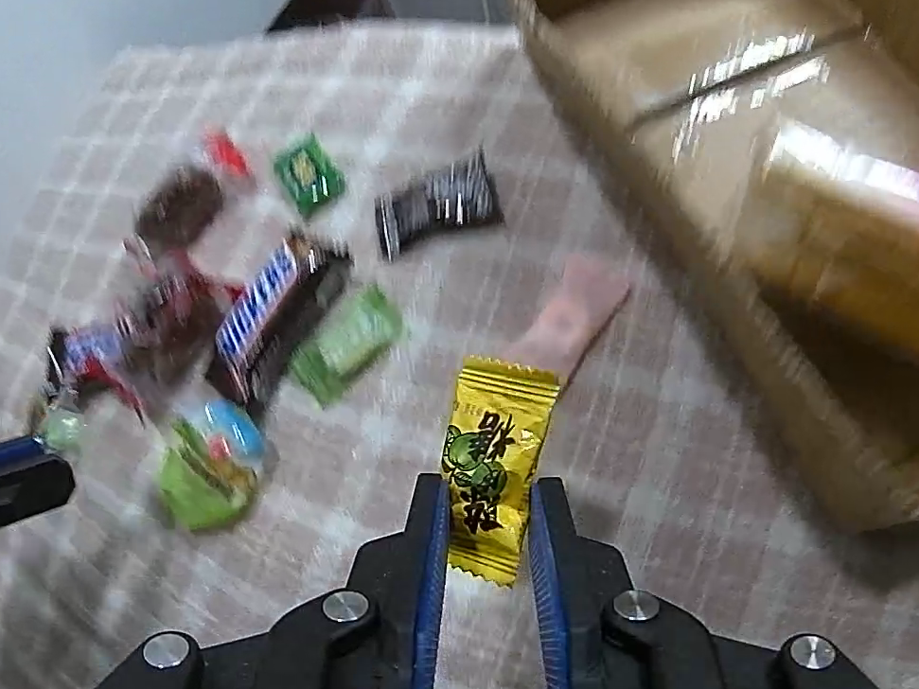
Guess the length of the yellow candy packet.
1.8 in

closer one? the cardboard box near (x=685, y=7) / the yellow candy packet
the yellow candy packet

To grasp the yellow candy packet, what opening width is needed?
0.8 in

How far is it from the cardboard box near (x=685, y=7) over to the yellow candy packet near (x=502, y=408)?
8.6 in

